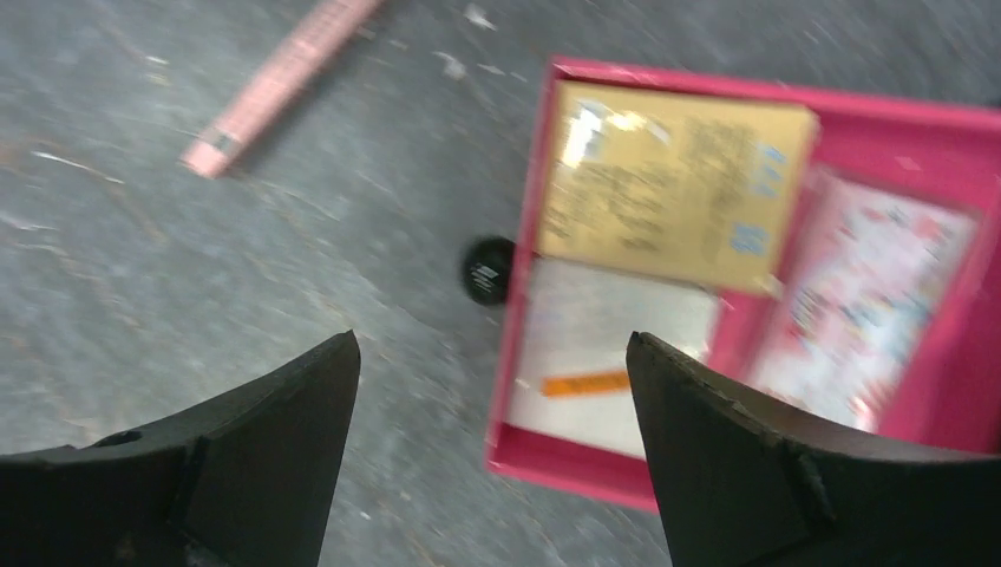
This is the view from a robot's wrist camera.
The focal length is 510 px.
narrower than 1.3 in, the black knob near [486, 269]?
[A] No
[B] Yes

B

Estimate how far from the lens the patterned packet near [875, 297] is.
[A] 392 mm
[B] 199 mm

B

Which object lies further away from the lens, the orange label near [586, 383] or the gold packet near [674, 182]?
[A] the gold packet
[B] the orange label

B

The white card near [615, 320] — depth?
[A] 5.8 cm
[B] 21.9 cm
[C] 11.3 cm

B

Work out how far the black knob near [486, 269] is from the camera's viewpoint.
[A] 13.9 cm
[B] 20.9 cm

B

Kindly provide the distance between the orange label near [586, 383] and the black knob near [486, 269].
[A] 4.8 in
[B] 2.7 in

B

